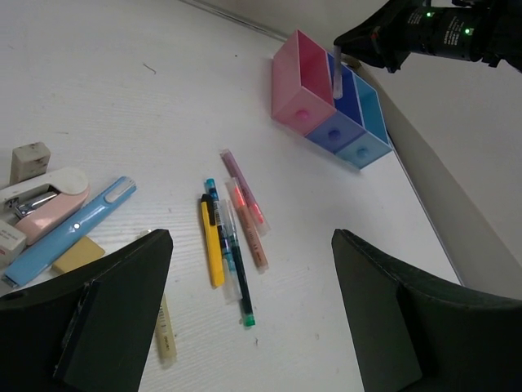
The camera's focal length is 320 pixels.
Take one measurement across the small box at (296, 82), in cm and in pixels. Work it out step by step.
Real span: about 10.0 cm
Opposite edges: (272, 82), (330, 82)
Span in the image = 330 - 272 = 58 px
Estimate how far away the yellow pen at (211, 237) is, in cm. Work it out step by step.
Real span: about 10.2 cm
Opposite edges: (206, 193), (218, 286)
Span in the image = sqrt((218 - 206)^2 + (286 - 193)^2) = 94 px
Depth = focal length * real span / span in the image = 320 * 10.2 / 94 = 34.7 cm
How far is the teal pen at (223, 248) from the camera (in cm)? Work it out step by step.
Real span: about 14.1 cm
Opposite edges: (210, 179), (234, 301)
Span in the image = sqrt((234 - 210)^2 + (301 - 179)^2) = 124 px
Depth = focal length * real span / span in the image = 320 * 14.1 / 124 = 36.4 cm
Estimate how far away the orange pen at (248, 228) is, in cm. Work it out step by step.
Real span: about 12.0 cm
Opposite edges: (230, 178), (264, 270)
Span in the image = sqrt((264 - 230)^2 + (270 - 178)^2) = 98 px
Depth = focal length * real span / span in the image = 320 * 12.0 / 98 = 39.2 cm
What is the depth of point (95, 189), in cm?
29.6
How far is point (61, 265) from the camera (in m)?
0.244
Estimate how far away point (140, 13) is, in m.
0.439
